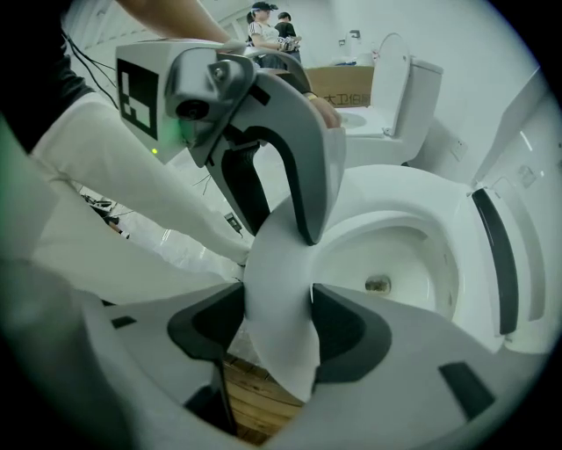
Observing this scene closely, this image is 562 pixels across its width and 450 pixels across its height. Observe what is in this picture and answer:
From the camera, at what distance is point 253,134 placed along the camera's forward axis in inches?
2.62

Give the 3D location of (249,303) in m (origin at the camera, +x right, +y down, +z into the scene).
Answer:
(-0.020, 0.059, 0.082)

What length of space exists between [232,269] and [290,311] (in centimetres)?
77.2

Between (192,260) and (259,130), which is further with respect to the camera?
(192,260)

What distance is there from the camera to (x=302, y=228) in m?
0.089

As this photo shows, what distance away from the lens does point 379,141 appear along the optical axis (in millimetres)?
428

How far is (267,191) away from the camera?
0.956 meters

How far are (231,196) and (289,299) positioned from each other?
0.094 metres

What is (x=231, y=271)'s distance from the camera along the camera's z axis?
2.445 ft

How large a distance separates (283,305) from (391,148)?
2.320 feet

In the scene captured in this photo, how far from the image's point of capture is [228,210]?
0.984 m

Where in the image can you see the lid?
(518, 220)

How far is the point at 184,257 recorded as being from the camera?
2.948 feet

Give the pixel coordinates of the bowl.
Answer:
(395, 255)

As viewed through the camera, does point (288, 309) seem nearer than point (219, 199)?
Yes

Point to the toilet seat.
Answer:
[279, 264]

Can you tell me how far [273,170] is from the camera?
105.5 centimetres

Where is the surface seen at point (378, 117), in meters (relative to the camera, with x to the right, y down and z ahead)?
(0.496, -0.508, 0.472)

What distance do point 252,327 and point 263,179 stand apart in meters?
1.039

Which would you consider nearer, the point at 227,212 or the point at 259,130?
the point at 259,130
